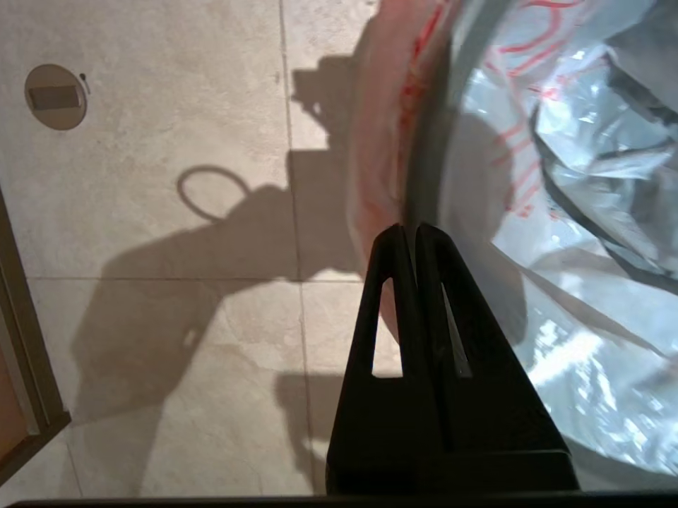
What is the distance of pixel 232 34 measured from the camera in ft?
1.419

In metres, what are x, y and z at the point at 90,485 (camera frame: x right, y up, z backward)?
(-0.317, -0.296, -0.601)

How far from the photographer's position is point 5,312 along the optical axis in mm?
500

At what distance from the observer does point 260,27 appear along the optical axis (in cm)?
42.8

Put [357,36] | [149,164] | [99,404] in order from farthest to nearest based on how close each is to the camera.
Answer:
1. [99,404]
2. [149,164]
3. [357,36]

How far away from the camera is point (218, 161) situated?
0.466m

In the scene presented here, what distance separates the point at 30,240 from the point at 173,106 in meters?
0.219

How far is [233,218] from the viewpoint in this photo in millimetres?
480

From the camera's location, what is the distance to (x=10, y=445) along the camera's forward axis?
0.502m

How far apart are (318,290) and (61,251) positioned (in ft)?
0.914

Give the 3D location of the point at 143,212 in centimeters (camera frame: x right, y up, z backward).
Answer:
(-20.1, 4.3, -48.9)

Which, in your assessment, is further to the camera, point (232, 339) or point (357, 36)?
point (232, 339)

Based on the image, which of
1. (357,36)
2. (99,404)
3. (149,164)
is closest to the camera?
(357,36)

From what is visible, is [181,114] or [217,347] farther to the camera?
[217,347]

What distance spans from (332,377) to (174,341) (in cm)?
18.2

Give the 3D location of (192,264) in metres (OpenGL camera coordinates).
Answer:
(-0.155, -0.011, -0.499)

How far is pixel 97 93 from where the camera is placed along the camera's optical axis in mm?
461

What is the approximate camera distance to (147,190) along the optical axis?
0.482m

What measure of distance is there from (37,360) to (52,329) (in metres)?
0.038

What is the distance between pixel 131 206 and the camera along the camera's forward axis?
1.603 ft

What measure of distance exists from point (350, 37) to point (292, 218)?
178 millimetres

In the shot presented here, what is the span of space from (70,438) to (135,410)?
9.9 centimetres
